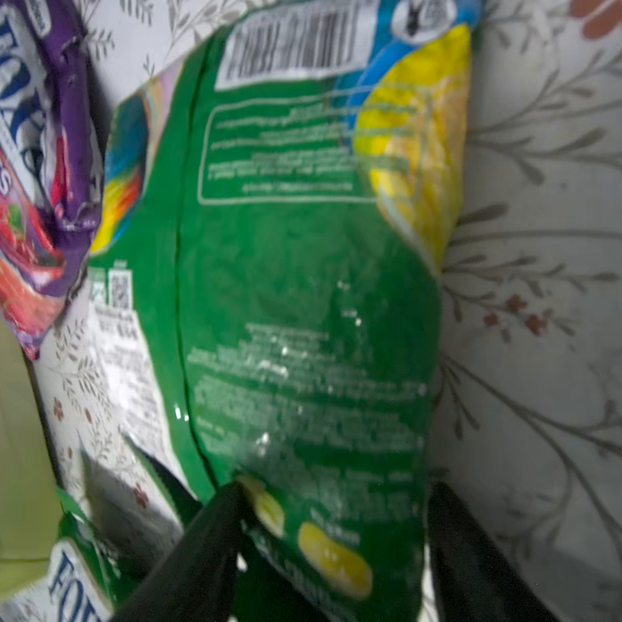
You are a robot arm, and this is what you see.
In the tool frame, what is the left/right and up/down move toward the multicolour fruit packet at (286, 152)?
Answer: Left 9 millimetres, up 81 millimetres
Would a 30 millimetres advance of the TCP along its approach vector fall short of the multicolour fruit packet at (286, 152)? True or false?
Answer: False
